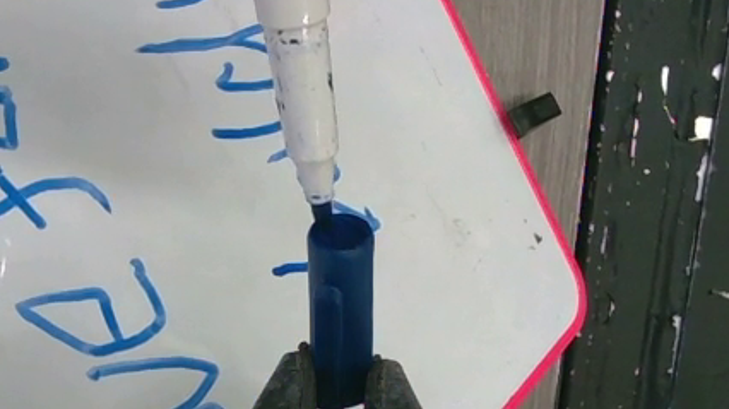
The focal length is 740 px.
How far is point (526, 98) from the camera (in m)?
0.396
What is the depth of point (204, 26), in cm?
26.9
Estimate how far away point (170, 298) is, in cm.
24.3
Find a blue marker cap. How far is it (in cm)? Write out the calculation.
Pixel: (341, 233)
Opposite edges: (310, 313), (372, 313)
Size in the image = 372 - 310 = 62 px
True size ≈ 1.1 cm
Depth = focal length * true size / size in the image = 740 * 1.1 / 62 = 13.1 cm
